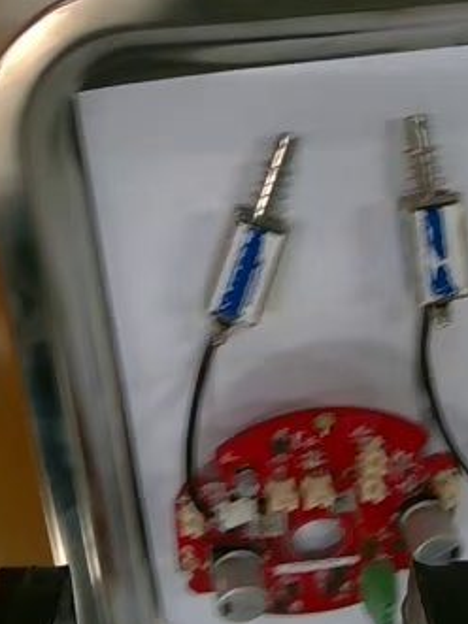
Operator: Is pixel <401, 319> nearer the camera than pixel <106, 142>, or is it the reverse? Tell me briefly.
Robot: Of pixel <401, 319> and pixel <106, 142>, nearest the camera position is pixel <106, 142>.
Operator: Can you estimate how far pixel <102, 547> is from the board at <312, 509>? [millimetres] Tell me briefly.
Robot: The straight-line distance between the board at <312, 509> and pixel <102, 547> is 66 mm.
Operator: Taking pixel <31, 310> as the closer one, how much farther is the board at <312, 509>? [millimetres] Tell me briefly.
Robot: The board at <312, 509> is farther from the camera than pixel <31, 310> by 56 mm.
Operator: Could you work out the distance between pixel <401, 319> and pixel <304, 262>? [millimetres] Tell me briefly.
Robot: The direct distance between pixel <401, 319> and pixel <304, 262> works out to 37 mm.
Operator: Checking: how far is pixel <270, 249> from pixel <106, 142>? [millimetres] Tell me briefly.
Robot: The distance from pixel <270, 249> to pixel <106, 142> is 53 mm.
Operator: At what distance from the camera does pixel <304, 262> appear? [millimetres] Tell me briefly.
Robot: Pixel <304, 262> has a depth from the camera of 218 mm.
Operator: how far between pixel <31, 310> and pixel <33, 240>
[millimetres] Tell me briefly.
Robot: A string stretched from pixel <31, 310> to pixel <33, 240> would measure 18 mm.
